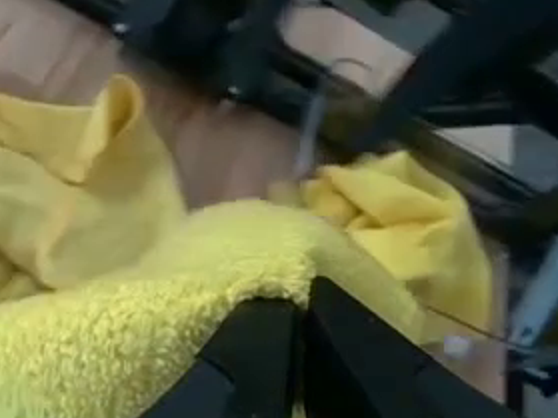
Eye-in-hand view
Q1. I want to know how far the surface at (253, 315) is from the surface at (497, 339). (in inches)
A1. About 21 inches.

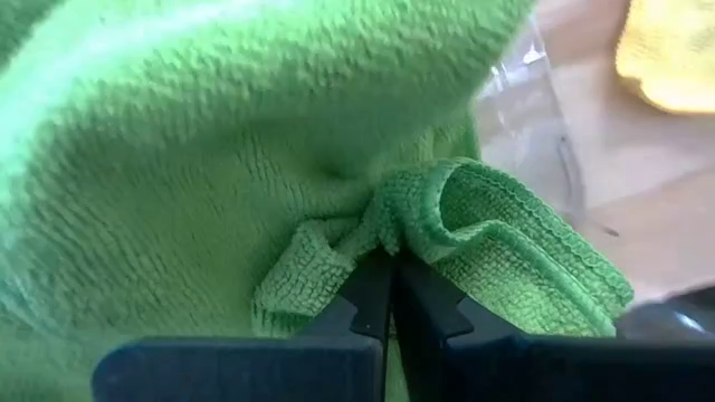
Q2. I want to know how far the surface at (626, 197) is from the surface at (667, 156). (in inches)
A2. About 1 inch.

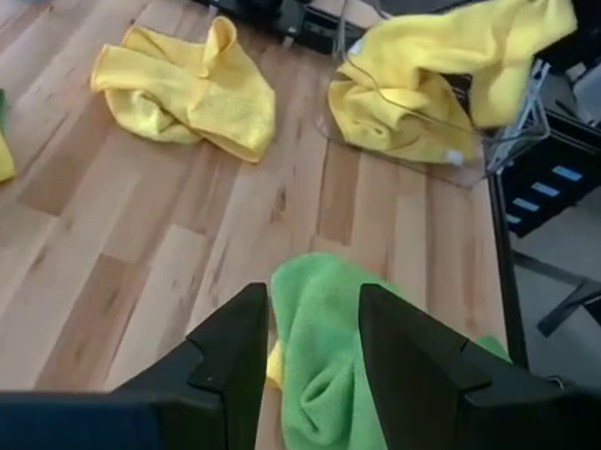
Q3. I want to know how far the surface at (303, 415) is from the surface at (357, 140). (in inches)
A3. About 13 inches.

